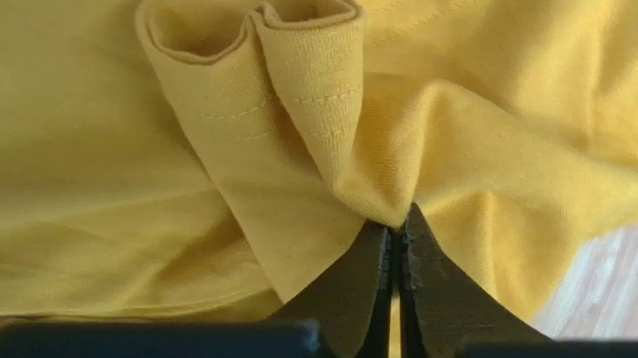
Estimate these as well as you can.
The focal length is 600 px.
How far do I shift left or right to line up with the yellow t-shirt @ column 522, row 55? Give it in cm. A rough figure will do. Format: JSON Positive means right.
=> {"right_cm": 4}
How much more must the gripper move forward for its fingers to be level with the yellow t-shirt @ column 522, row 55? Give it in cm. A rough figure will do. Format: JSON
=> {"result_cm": 6}
